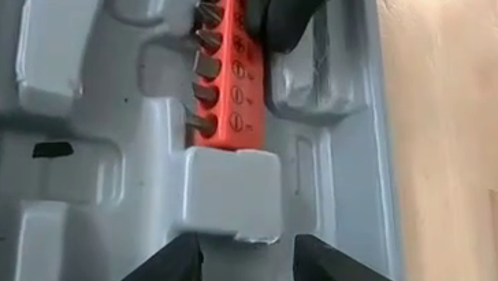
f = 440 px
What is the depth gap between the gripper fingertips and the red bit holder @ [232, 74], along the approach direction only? About 3cm.
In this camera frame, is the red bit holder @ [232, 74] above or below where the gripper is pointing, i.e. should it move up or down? Up.
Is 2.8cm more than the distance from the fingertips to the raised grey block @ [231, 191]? Yep.
